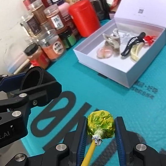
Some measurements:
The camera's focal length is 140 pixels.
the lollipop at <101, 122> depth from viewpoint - 0.104 m
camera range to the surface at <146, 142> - 0.245 m
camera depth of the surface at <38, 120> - 0.395 m
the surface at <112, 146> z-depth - 0.270 m
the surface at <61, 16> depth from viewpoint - 0.513 m
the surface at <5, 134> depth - 0.078 m
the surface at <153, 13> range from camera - 0.384 m
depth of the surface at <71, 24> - 0.595 m
